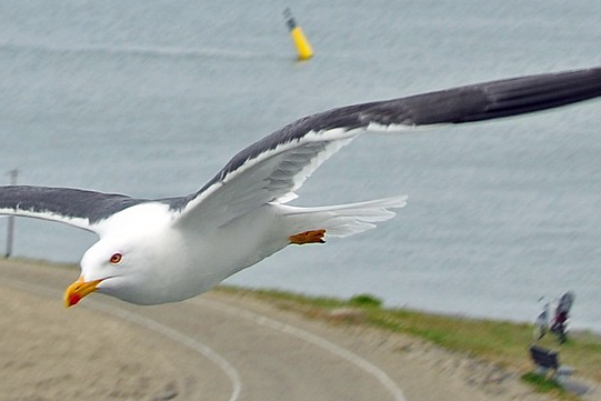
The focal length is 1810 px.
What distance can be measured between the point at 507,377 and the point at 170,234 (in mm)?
15408

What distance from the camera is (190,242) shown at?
437 inches

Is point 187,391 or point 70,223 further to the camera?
point 187,391

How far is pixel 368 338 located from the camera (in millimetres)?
27076

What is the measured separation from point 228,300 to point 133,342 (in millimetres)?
4094

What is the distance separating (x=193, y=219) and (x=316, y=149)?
42.1 inches

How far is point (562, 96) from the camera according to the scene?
32.8ft

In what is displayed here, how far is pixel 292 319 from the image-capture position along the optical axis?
27816mm

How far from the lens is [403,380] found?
24919 millimetres

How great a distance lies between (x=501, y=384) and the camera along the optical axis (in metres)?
25.3

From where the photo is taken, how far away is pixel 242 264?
11.4 metres

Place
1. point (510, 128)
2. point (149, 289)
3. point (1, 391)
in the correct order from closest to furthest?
point (149, 289) < point (1, 391) < point (510, 128)

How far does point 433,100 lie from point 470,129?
5809 cm

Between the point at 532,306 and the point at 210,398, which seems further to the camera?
the point at 532,306

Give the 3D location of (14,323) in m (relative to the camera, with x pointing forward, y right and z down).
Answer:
(24.10, -3.82, 1.65)

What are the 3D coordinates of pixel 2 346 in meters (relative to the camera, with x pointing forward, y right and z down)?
(23.37, -3.87, 1.89)

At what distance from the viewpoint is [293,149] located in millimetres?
10164

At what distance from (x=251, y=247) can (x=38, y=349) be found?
12613 mm

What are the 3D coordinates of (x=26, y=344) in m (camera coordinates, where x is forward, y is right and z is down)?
(23.56, -3.59, 1.89)

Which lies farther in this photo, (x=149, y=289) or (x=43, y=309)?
(x=43, y=309)

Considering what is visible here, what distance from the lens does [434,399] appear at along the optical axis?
2412 cm

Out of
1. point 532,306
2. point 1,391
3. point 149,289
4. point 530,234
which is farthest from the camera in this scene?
point 530,234

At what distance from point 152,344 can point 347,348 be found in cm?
299
